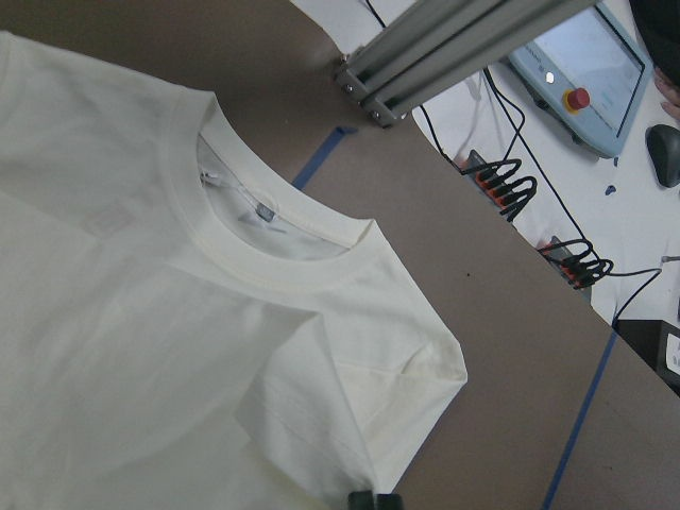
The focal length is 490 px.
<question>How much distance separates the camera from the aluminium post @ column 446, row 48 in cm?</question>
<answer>35.0 cm</answer>
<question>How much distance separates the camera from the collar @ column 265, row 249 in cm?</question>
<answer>39.2 cm</answer>
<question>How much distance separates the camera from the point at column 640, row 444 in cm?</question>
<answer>56.1 cm</answer>
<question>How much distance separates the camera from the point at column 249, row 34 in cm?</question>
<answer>41.1 cm</answer>
